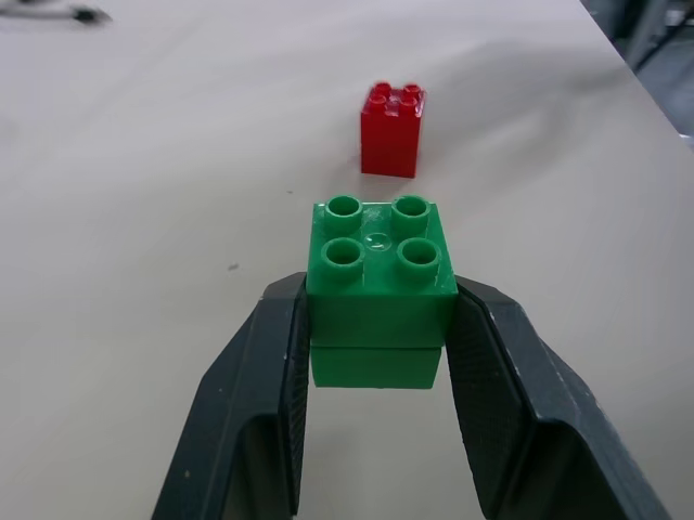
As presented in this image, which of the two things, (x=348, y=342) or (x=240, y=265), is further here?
(x=240, y=265)

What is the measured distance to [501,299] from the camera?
0.076 meters

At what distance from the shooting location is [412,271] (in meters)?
0.083

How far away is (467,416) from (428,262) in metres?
0.031

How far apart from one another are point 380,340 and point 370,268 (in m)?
0.017

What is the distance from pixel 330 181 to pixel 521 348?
182mm

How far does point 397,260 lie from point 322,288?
0.052ft

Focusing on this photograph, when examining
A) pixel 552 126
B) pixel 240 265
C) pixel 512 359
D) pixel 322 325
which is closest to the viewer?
pixel 512 359

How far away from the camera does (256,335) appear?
69mm

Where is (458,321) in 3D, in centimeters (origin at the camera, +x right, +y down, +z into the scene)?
(2.2, 1.2, 8.4)

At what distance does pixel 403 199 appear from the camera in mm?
97

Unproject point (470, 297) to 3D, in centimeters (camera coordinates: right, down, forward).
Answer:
(2.3, 0.7, 8.0)

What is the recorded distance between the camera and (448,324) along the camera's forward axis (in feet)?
0.291

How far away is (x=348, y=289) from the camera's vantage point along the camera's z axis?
8.4 centimetres

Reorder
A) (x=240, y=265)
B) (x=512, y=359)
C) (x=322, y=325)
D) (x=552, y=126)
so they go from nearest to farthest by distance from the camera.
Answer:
(x=512, y=359) → (x=322, y=325) → (x=240, y=265) → (x=552, y=126)

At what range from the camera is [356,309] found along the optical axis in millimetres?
86

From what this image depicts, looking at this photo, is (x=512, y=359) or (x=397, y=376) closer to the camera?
(x=512, y=359)

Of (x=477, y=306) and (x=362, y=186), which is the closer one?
(x=477, y=306)

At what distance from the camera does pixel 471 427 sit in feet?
0.250

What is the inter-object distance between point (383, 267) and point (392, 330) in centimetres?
1.4

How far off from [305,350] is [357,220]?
0.032 meters

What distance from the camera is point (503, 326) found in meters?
0.069

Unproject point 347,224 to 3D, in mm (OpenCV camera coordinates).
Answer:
(0, -8, 94)
